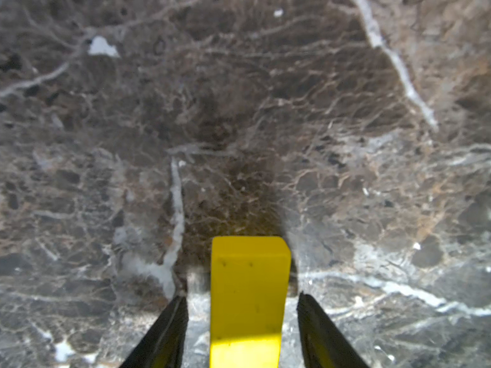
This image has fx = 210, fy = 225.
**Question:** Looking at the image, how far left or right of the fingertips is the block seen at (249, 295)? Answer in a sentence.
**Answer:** The sideways correction needed to align the end effector with the block seen at (249, 295) is 0.004 m right.

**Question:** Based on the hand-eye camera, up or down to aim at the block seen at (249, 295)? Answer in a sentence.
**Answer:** In my own camera frame, to point at the block seen at (249, 295) I have to go up.

